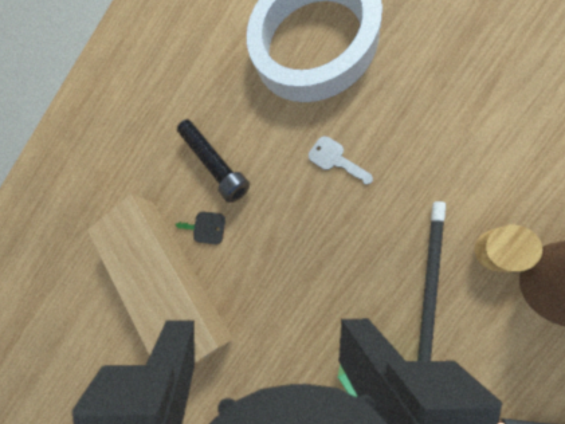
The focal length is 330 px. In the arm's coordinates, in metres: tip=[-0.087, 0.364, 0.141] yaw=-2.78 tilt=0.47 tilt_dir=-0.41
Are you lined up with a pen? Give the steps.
Pen: at (431, 282)
Where the gripper would land: (299, 316)
Gap right in the picture ≈ 0.089 m
Gap up in the picture ≈ 0.026 m
Picture right, in the arm's axes = (cos(yaw), sin(yaw)) = (cos(-2.78), sin(-2.78)) = (-0.935, -0.354)
Picture up, in the arm's axes = (-sin(yaw), cos(yaw)) = (0.354, -0.935)
Move = gap right × picture right + gap up × picture up = 0.089 × (-0.935, -0.354) + 0.026 × (0.354, -0.935) = (-0.074, -0.056) m
Target = tip + move = (-0.087, 0.364) + (-0.074, -0.056) = (-0.161, 0.308) m
Distance to move = √((-0.074)² + (-0.056)²) = 0.093 m
Lined up (within 0.02 m)? 0.093 ≥ 0.02, so no
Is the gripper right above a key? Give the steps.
Key: at (206, 227)
Where the gripper would land: (299, 316)
Gap right in the picture ≈ -0.077 m
Gap up in the picture ≈ 0.071 m
Picture right, in the arm's axes = (cos(yaw), sin(yaw)) = (cos(-2.78), sin(-2.78)) = (-0.935, -0.354)
Picture up, in the arm's axes = (-sin(yaw), cos(yaw)) = (0.354, -0.935)
Move = gap right × picture right + gap up × picture up = -0.077 × (-0.935, -0.354) + 0.071 × (0.354, -0.935) = (0.097, -0.039) m
Target = tip + move = (-0.087, 0.364) + (0.097, -0.039) = (0.010, 0.325) m
Distance to move = √(0.097² + (-0.039)²) = 0.105 m
Lined up (within 0.02 m)? 0.105 ≥ 0.02, so no
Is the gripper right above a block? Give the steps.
Block: at (155, 275)
Where the gripper would land: (299, 316)
Gap right in the picture ≈ -0.106 m
Gap up in the picture ≈ 0.030 m
Picture right, in the arm's axes = (cos(yaw), sin(yaw)) = (cos(-2.78), sin(-2.78)) = (-0.935, -0.354)
Picture up, in the arm's axes = (-sin(yaw), cos(yaw)) = (0.354, -0.935)
Move = gap right × picture right + gap up × picture up = -0.106 × (-0.935, -0.354) + 0.030 × (0.354, -0.935) = (0.110, 0.009) m
Target = tip + move = (-0.087, 0.364) + (0.110, 0.009) = (0.023, 0.373) m
Distance to move = √(0.110² + 0.009²) = 0.110 m
Lined up (within 0.02 m)? 0.110 ≥ 0.02, so no
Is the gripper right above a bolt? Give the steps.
Bolt: at (214, 163)
Where the gripper would land: (299, 316)
Gap right in the picture ≈ -0.063 m
Gap up in the picture ≈ 0.121 m
Picture right, in the arm's axes = (cos(yaw), sin(yaw)) = (cos(-2.78), sin(-2.78)) = (-0.935, -0.354)
Picture up, in the arm's axes = (-sin(yaw), cos(yaw)) = (0.354, -0.935)
Move = gap right × picture right + gap up × picture up = -0.063 × (-0.935, -0.354) + 0.121 × (0.354, -0.935) = (0.102, -0.091) m
Target = tip + move = (-0.087, 0.364) + (0.102, -0.091) = (0.015, 0.273) m
Distance to move = √(0.102² + (-0.091)²) = 0.137 m
Lined up (within 0.02 m)? 0.137 ≥ 0.02, so no
